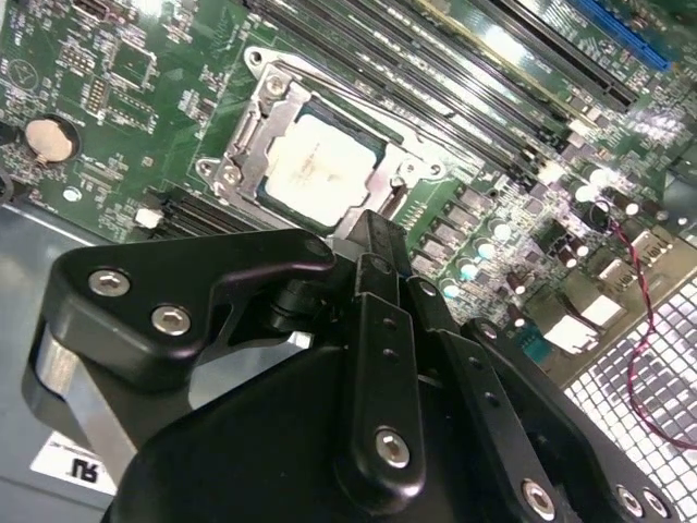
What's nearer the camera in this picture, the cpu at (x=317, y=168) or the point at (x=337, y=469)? Comparing the cpu at (x=317, y=168) and the point at (x=337, y=469), the smaller distance from the camera belongs to the point at (x=337, y=469).
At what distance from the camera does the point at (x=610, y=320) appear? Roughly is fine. The distance from the camera to the point at (x=610, y=320) is 22 centimetres.
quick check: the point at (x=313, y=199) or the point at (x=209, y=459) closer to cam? Between the point at (x=313, y=199) and the point at (x=209, y=459), the one more in the foreground is the point at (x=209, y=459).
